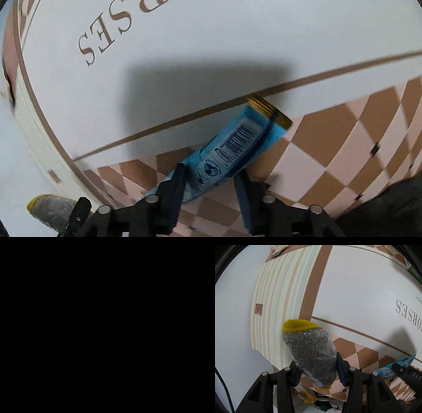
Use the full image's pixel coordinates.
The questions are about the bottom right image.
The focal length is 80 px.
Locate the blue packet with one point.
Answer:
(401, 363)

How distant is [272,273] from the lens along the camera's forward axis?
20.1 centimetres

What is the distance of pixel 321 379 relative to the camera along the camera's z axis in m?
0.084

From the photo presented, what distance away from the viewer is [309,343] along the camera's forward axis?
0.068m

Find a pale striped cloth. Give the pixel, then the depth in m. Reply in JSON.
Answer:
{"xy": [277, 303], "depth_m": 0.208}

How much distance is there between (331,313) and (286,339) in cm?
11.8

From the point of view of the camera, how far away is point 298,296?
0.584 feet

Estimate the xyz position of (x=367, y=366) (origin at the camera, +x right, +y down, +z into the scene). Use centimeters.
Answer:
(11.2, 7.7, 14.7)

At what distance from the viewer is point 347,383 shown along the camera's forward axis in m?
0.060

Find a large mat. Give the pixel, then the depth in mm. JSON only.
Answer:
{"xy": [357, 290], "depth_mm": 130}

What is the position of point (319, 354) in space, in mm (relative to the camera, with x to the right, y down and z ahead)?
(0, 21, 75)

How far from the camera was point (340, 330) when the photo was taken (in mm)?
158

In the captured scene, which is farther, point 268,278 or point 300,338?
point 268,278

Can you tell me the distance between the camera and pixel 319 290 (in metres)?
0.158

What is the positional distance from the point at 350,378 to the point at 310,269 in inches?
8.97

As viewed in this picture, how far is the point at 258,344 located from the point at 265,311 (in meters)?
0.179

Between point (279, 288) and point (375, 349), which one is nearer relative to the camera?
point (375, 349)

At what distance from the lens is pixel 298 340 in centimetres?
6.4

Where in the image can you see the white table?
(231,309)

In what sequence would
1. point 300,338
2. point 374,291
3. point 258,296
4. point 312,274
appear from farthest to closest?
point 258,296 > point 312,274 > point 374,291 > point 300,338

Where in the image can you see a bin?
(305,397)

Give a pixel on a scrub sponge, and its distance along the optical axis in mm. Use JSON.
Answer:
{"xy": [310, 350], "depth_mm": 70}

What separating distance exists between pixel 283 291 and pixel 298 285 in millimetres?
57
